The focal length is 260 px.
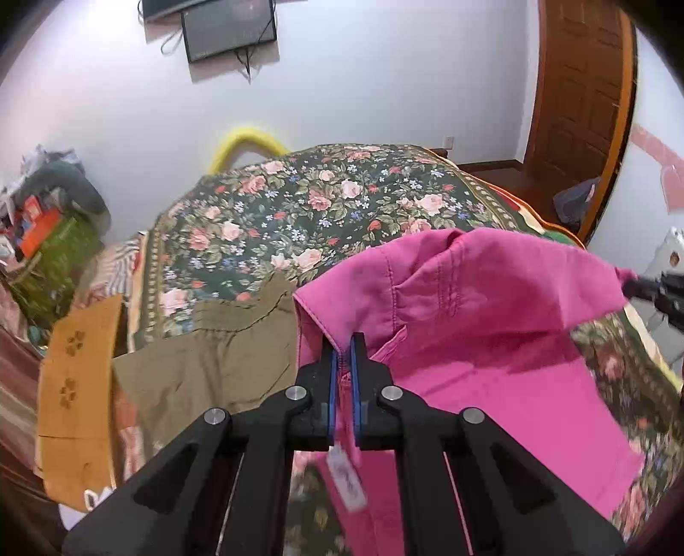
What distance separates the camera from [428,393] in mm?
145

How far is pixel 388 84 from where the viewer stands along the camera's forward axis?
44.64 inches

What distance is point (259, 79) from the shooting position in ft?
3.024

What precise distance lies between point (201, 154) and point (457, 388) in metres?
1.376

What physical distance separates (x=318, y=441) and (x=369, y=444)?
0.014 meters

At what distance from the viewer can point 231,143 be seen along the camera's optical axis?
1.080m

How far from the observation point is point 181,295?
1.297ft

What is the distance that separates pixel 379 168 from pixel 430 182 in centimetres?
11.5

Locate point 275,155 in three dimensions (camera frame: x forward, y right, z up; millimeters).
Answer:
(1211, -347, 612)

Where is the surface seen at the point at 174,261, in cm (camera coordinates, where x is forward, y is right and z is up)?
(43.9, -33.1, 2.7)

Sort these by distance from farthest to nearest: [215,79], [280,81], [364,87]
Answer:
[364,87], [280,81], [215,79]

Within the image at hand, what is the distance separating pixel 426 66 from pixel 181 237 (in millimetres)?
1514

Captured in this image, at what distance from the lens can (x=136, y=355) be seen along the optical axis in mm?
290

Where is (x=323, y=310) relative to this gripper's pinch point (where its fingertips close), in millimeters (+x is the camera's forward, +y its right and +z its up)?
(-30, -7, 21)

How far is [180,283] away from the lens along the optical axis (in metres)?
0.409

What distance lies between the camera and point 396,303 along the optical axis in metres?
0.122

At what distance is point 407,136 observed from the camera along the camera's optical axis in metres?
1.405

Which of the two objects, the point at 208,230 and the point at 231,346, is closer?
the point at 231,346

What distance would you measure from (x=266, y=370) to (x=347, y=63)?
4.472ft

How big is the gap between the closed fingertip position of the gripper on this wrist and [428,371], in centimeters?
6.3

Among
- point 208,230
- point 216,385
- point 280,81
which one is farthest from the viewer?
point 280,81

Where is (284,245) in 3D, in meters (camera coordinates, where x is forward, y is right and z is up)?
(0.486, -0.110, 0.057)

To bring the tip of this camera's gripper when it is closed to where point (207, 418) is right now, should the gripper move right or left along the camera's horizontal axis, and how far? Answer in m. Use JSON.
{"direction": "left", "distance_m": 0.038}

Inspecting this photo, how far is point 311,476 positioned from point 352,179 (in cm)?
52.7

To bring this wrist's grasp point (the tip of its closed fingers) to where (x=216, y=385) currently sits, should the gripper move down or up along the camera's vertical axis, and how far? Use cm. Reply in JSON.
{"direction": "down", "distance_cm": 11.6}

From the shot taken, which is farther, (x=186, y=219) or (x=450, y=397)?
(x=186, y=219)
